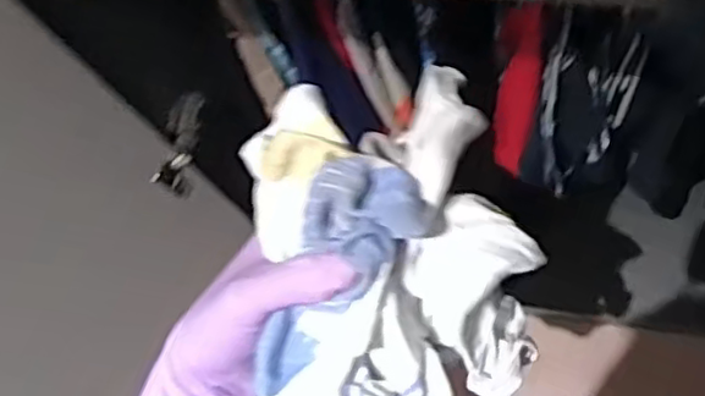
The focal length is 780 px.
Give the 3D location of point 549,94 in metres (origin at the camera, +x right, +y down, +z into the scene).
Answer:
(0.201, -0.104, 0.766)

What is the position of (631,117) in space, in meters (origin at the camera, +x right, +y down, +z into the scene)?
(0.343, -0.098, 0.913)

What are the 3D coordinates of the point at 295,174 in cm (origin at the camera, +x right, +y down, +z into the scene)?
(-2.1, -1.0, 33.8)

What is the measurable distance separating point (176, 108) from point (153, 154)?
55 millimetres

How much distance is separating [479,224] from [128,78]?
0.527 m

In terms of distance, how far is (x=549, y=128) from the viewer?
816 millimetres

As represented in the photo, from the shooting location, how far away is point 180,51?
848 mm

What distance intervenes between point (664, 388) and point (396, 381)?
38.27 inches

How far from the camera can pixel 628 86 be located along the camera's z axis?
0.844 metres

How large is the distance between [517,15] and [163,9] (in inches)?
13.55

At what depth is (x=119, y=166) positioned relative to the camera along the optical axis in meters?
0.817

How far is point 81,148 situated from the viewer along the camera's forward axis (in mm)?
765

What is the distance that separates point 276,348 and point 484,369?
98 mm

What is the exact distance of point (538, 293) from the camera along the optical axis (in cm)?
138.0

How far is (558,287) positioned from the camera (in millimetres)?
1382

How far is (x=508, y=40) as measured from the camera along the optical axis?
2.501 feet

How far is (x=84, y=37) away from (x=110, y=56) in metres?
0.040

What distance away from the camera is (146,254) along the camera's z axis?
2.925ft
